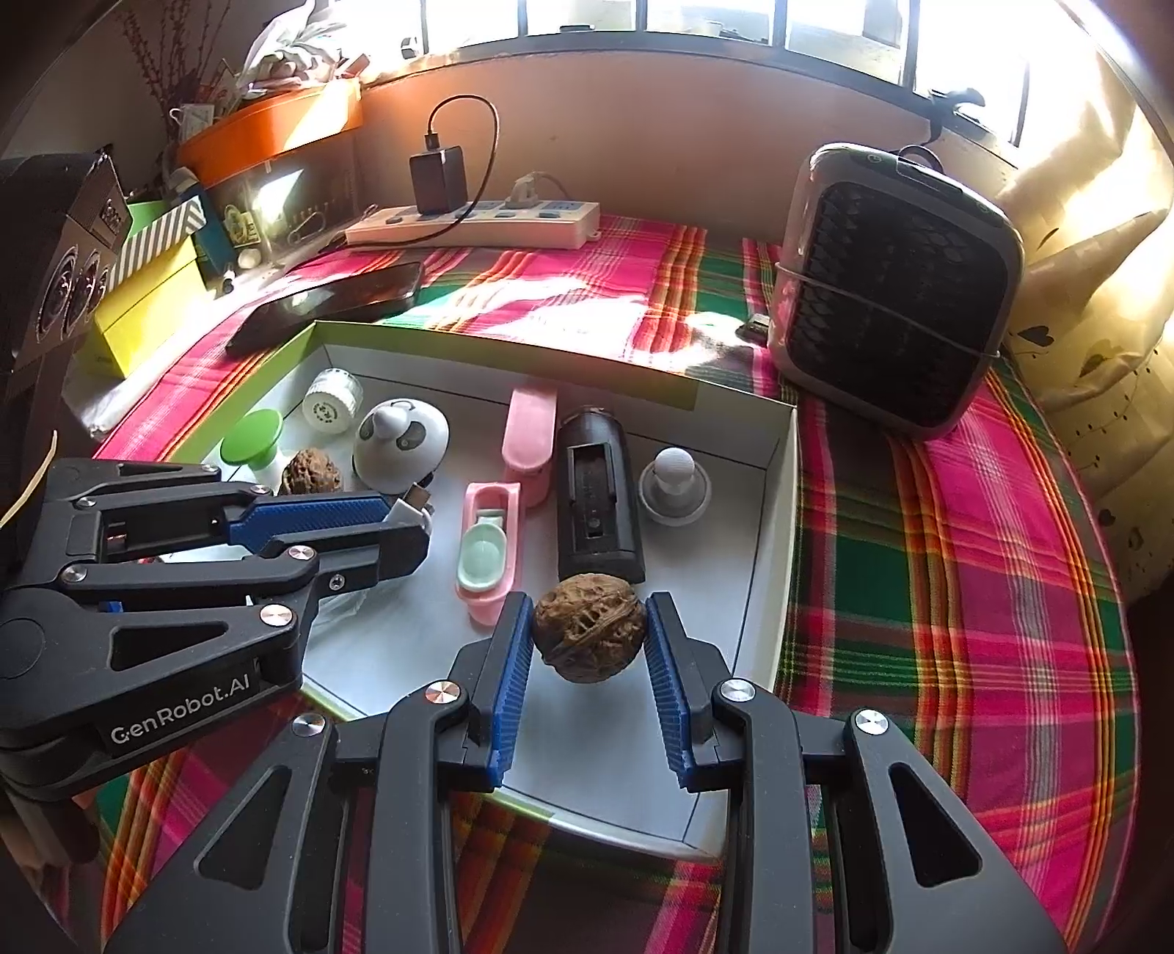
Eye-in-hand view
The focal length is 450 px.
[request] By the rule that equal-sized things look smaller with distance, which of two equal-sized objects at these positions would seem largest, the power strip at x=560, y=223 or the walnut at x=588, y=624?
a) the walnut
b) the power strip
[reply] a
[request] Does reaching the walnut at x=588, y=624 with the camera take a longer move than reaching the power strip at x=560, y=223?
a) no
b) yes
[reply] a
